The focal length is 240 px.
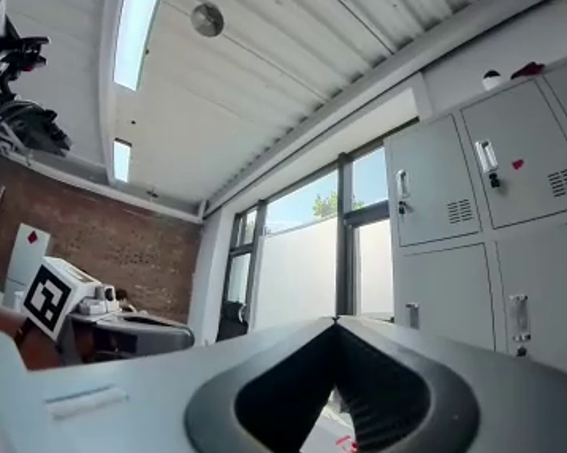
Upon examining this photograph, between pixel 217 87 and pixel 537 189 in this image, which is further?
pixel 217 87

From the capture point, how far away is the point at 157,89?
2.08 meters

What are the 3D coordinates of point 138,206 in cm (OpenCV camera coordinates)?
(-295.8, -33.8, 465.7)

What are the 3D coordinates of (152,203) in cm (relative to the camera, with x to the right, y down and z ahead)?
(-262.1, -40.5, 463.2)

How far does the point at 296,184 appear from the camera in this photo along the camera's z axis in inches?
116.64

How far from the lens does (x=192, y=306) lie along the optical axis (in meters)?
4.64

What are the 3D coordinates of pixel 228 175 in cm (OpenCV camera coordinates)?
(-86.7, -78.9, 371.1)

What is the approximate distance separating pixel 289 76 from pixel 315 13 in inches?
23.92

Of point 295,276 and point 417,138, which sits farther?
point 295,276

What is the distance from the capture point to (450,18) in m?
0.98

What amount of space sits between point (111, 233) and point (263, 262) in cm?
322.3

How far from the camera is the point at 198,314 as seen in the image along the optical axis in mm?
4179

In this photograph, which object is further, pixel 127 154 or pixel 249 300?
pixel 249 300

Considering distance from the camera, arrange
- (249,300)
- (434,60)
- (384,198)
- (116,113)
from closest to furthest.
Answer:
(434,60) → (384,198) → (116,113) → (249,300)

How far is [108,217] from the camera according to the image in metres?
4.33

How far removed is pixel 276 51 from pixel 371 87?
0.80 m

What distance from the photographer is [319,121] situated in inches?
80.44

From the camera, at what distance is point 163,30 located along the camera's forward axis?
1.45 m

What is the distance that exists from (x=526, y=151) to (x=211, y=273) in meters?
4.22

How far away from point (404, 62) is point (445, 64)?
0.951ft

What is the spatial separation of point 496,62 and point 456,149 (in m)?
0.96

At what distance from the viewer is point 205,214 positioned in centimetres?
505.0

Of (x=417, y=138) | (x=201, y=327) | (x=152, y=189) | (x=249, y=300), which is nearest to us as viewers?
(x=417, y=138)
